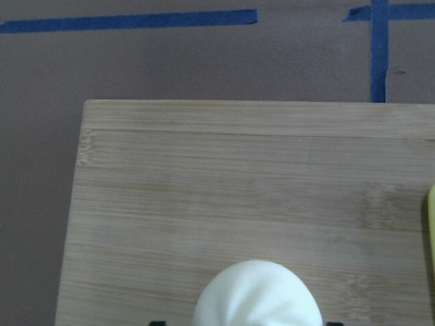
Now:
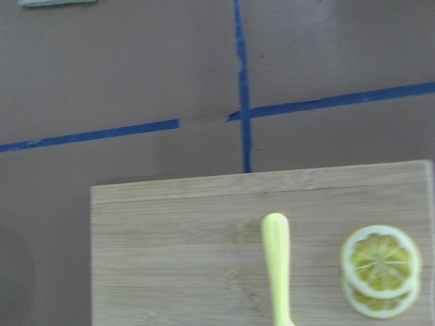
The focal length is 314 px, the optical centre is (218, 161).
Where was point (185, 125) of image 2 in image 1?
[269, 21]
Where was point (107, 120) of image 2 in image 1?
[129, 0]
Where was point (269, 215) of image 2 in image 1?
out of view
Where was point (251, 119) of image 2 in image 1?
[390, 22]
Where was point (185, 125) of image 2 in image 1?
[269, 20]
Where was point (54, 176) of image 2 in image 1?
[19, 82]
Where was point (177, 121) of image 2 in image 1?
[253, 12]
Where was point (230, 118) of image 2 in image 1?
[351, 16]
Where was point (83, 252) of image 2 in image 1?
[48, 219]
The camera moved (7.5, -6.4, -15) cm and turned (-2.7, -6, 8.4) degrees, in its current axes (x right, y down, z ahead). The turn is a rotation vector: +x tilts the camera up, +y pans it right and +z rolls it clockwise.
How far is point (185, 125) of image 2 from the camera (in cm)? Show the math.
Match in image 1: (269, 21)
Lens distortion: small
Without the rotation = (269, 21) rotated by (2.7, 6, -8.4) degrees = (282, -9)
Disparity in y = -9 − 125 = -134 px
Pixels from centre = -9 − 161 = -170 px
Depth = (focal length × move down − pixels from centre × move ahead) / disparity = (314 × (-6.4) − (-170) × (-15)) / (-134) = (-2009.6 − 2550) / (-134) = -4559.6 / (-134) = 34.0 cm
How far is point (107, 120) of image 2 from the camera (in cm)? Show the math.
Match in image 1: (129, 0)
Lens distortion: small
Without the rotation = (129, 0) rotated by (2.7, 6, -8.4) degrees = (138, -2)
Disparity in y = -2 − 120 = -122 px
Pixels from centre = -2 − 161 = -163 px
Depth = (focal length × move down − pixels from centre × move ahead) / disparity = (314 × (-6.4) − (-163) × (-15)) / (-122) = (-2009.6 − 2445) / (-122) = -4454.6 / (-122) = 36.5 cm
